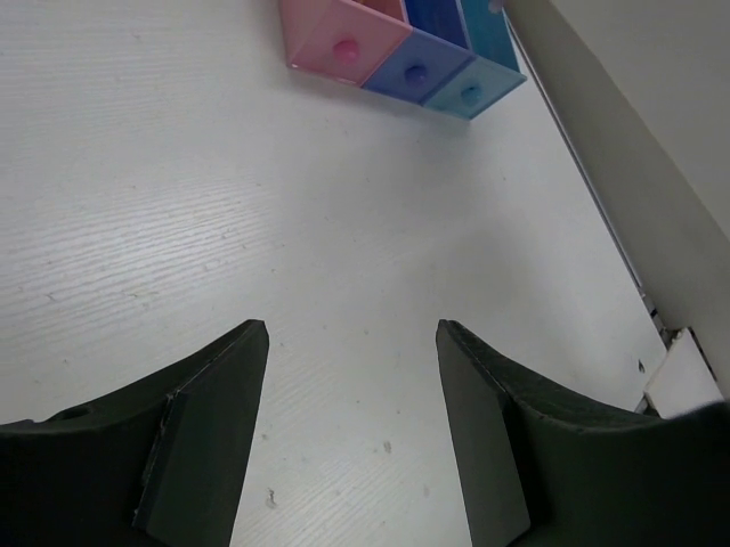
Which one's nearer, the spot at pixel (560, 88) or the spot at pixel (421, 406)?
The spot at pixel (421, 406)
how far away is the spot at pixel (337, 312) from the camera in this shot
Roughly 12.7 inches
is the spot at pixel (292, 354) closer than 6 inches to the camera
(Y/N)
N
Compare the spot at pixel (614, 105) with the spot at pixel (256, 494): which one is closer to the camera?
The spot at pixel (256, 494)
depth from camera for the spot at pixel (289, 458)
Roughly 10.8 inches
